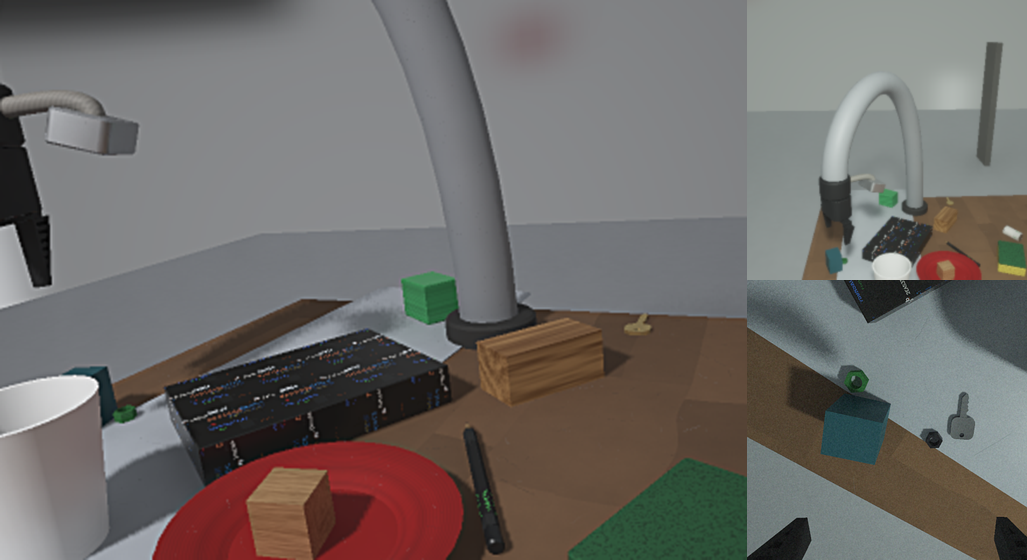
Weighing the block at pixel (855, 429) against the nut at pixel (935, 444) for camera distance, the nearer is the block.
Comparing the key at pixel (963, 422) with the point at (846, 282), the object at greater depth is the key at pixel (963, 422).
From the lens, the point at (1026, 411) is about 0.218 m away.
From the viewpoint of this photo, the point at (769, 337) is 0.227 m away.
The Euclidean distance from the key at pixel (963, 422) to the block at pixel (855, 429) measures 0.091 m.
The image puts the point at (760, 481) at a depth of 1.097 m.
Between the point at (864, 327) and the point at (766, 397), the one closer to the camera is the point at (864, 327).
